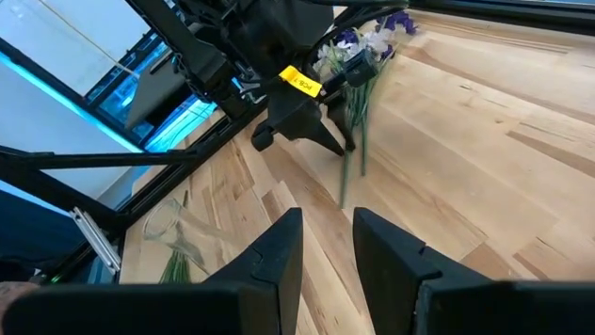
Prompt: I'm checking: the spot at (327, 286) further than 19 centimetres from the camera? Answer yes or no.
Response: Yes

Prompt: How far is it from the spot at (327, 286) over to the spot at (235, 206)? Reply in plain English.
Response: The 3D distance between the spot at (327, 286) and the spot at (235, 206) comes to 22.7 centimetres.

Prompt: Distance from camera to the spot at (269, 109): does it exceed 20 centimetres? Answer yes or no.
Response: Yes

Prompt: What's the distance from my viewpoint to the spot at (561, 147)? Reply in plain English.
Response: The spot at (561, 147) sits 26.3 centimetres from the camera.

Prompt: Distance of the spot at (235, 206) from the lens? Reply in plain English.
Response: Seen from the camera, the spot at (235, 206) lies at a depth of 49.0 centimetres.

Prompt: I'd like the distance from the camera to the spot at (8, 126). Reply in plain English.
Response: The distance between the lens and the spot at (8, 126) is 242.3 centimetres.

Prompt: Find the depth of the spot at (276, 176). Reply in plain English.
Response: The distance between the lens and the spot at (276, 176) is 47.6 centimetres.

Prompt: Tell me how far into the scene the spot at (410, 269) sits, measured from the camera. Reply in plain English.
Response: Judging by eye, the spot at (410, 269) is 6.3 centimetres from the camera.

